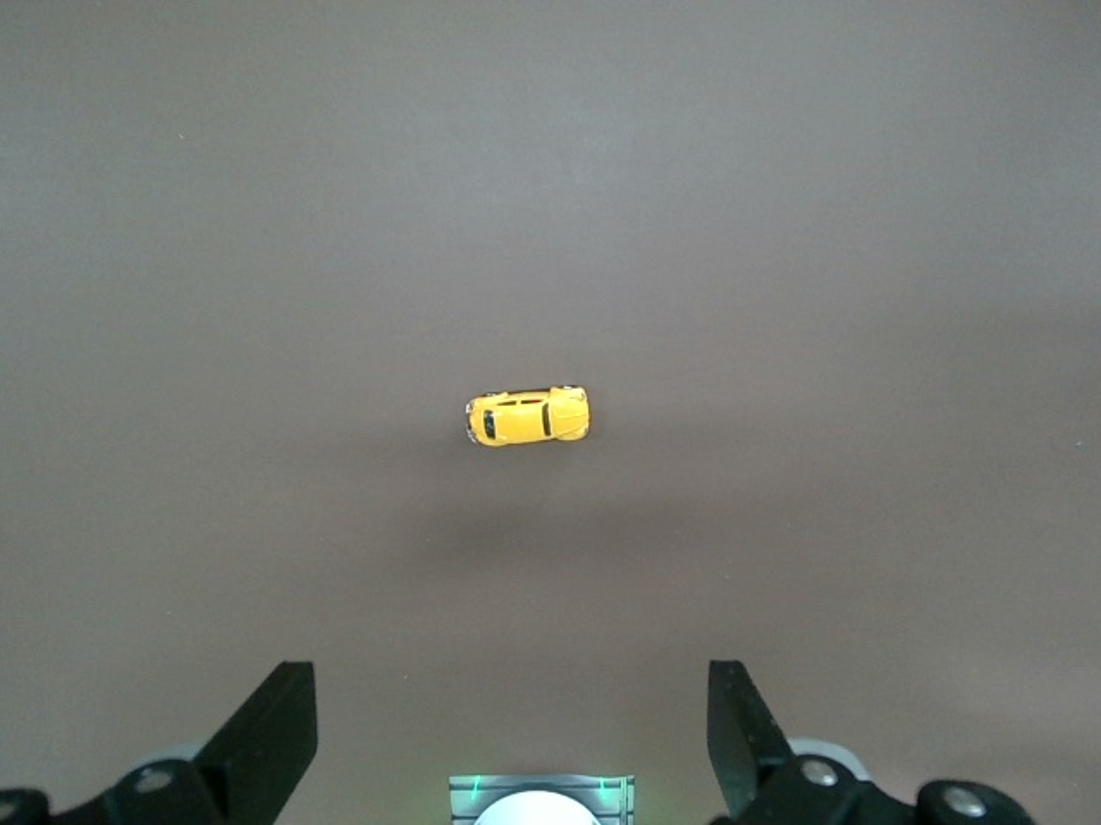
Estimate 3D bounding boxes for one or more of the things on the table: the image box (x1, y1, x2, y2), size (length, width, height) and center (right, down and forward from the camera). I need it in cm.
- yellow toy car: [466, 387, 590, 447]; [10.8, 4.4, 3.3]; [-2.1, 0.2, 59.5] cm

